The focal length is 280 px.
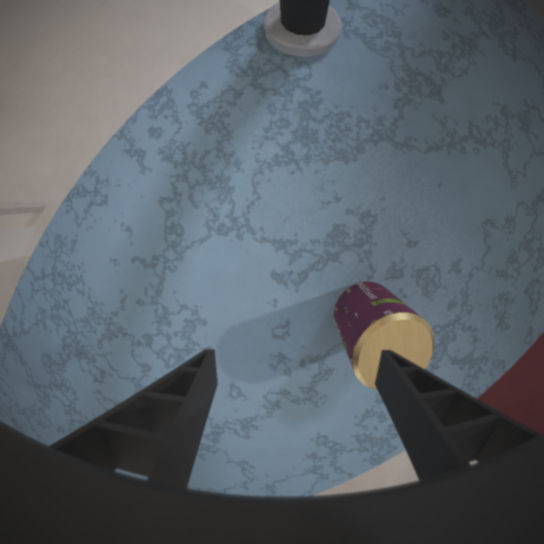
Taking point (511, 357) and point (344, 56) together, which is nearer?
point (344, 56)

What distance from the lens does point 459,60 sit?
0.23 m

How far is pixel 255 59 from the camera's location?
0.25 metres

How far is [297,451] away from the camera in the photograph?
14.16 inches

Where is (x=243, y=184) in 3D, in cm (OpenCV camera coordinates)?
(-3.1, -9.5, 28.6)

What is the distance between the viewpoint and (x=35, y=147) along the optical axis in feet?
3.77

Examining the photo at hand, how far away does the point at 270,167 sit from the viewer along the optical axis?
0.920 ft

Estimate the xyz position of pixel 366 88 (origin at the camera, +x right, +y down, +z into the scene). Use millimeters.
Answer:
(108, -209, 254)

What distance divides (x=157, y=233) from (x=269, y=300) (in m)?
0.15

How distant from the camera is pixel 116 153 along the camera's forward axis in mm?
284

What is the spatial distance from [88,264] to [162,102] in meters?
0.23

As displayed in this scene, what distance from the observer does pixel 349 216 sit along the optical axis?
0.939ft

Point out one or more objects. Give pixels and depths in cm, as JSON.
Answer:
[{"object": "can", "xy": [379, 329], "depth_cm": 19.6}]

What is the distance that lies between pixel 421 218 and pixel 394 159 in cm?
7.3

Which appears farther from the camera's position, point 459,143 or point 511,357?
point 511,357

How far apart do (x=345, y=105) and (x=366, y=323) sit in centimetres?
23.1

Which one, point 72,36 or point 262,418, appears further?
point 72,36

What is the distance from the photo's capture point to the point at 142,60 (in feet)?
3.39
